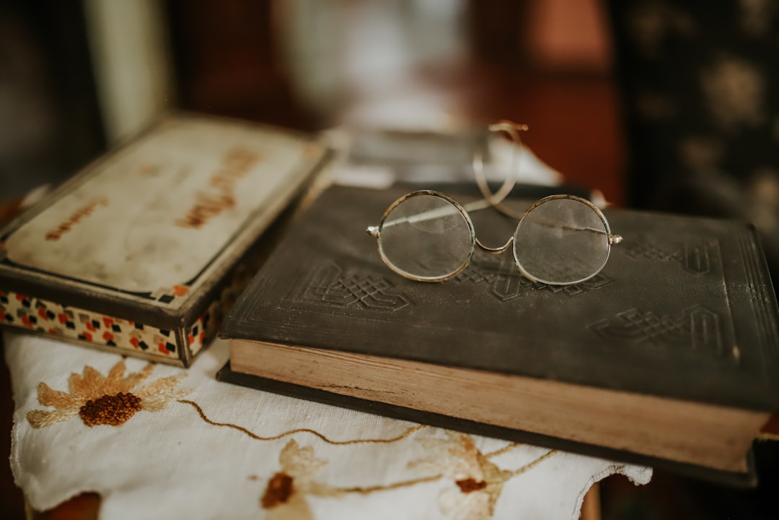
Along the viewing direction, how far away is the eyeglasses near [533, 241]? (Unit: cm)
About 44.5 centimeters
How far is the round eyeglass lens near [562, 242] away from the eyeglasses near [533, 241]? (Unit: cm)
About 1.4 centimeters
Tell me the distance from the viewpoint to the round eyeglass lens near [562, 242]. (Unit: cm)
About 44.7 centimeters
The surface at [459, 370] is how far from the camera? (Unit: cm)
About 39.9 centimeters
How far is the surface at [603, 427] away from the surface at [459, 370]? (Unit: cm)
About 6.5 centimeters
